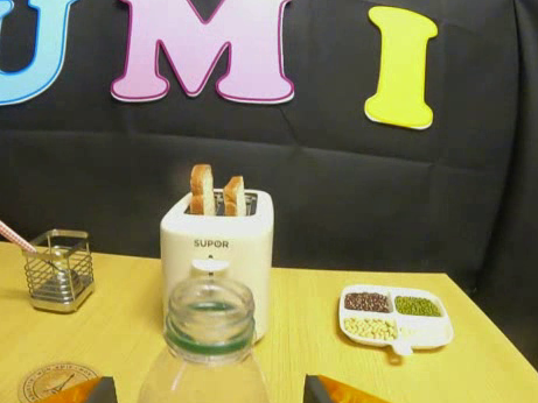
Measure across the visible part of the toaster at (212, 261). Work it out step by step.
Physical size: about 12.0 cm
Endpoints: (162, 259), (271, 265)
Size in the image = sqrt((271 - 162)^2 + (265 - 259)^2) = 109 px
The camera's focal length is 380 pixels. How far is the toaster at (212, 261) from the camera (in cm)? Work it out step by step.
Distance = focal length * physical size / size in the image = 380 * 12.0 / 109 = 41.8 cm
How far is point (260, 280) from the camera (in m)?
0.42
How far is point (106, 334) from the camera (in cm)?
45.5
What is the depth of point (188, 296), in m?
0.14
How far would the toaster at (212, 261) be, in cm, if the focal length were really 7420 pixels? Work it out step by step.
Distance = focal length * physical size / size in the image = 7420 * 12.0 / 109 = 816.9 cm
